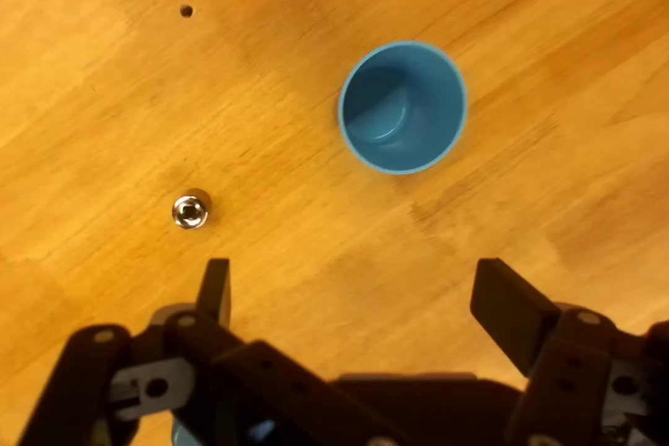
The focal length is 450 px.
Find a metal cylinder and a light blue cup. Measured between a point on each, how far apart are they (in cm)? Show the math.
Metal cylinder: at (190, 212), depth ~ 35.5 cm
Light blue cup: at (402, 108), depth ~ 34.7 cm
Difference in the image plane ~ 18.2 cm
Depth difference = 35.5 - 34.7 = 0.8 cm
Straight-line distance = sqrt(difference in the image plane**2 + depth difference**2) = sqrt(18.2**2 + 0.8**2) = 18.2 cm
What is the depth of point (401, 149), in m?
0.33
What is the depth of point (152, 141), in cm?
35.7
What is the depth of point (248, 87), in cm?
34.6
